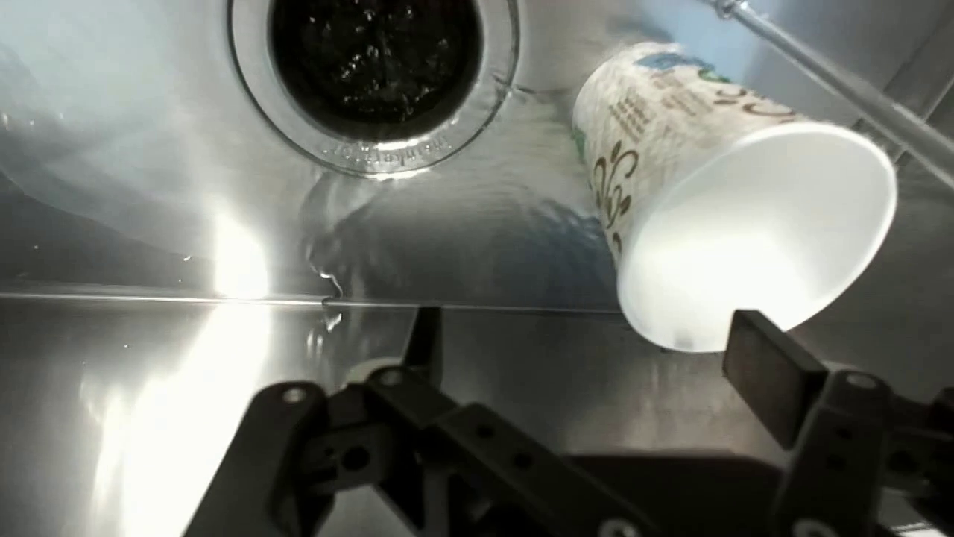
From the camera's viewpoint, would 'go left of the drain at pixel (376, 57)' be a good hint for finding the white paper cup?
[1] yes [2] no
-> 2
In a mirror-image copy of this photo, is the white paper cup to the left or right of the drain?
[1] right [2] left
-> 2
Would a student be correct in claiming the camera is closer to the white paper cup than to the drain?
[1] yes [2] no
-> 1
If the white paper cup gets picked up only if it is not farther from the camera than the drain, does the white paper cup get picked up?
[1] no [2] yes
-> 2
